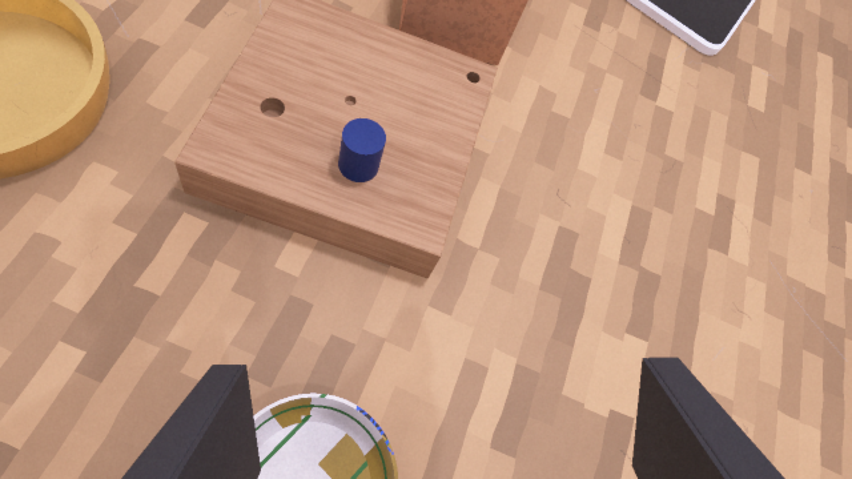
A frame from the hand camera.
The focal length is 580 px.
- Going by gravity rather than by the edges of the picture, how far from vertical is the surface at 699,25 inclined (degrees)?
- 89 degrees
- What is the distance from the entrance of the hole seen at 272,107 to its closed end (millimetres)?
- 8 mm
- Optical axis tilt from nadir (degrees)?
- 28 degrees
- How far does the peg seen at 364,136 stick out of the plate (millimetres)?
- 20 mm
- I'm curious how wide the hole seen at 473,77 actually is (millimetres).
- 6 mm
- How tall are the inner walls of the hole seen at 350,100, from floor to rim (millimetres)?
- 3 mm
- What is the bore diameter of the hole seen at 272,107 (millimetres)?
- 10 mm
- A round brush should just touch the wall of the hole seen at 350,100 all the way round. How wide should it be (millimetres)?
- 5 mm
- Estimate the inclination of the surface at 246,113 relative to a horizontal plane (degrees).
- 0 degrees
